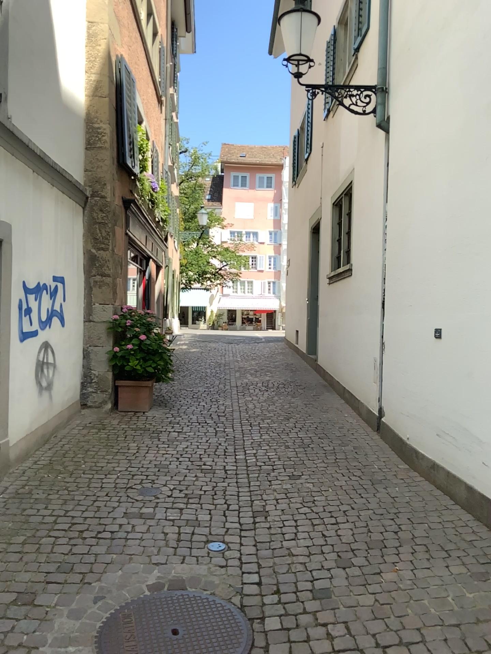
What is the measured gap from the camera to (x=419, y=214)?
15.5 feet

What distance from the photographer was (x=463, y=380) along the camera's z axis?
12.7ft

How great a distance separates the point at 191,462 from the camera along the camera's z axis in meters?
4.90

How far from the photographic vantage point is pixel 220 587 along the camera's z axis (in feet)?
9.64

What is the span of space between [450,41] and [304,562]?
3.90m

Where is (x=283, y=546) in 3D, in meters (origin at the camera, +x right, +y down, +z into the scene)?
(0.23, 1.37, 3.37)

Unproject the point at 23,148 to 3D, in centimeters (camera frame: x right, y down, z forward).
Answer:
(-188, -149, 459)

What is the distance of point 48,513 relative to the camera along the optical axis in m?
3.71

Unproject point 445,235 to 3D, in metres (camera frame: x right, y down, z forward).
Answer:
(1.54, -0.70, 4.22)

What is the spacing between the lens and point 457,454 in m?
3.90

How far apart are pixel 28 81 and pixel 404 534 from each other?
476 centimetres

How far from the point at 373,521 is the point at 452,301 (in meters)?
1.70

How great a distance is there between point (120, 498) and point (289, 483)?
134cm

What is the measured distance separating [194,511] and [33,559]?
1141 mm

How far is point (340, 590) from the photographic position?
2.87 meters

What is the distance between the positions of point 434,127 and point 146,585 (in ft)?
13.0

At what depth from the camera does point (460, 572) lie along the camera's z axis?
9.77ft

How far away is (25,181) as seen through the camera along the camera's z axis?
15.6 ft
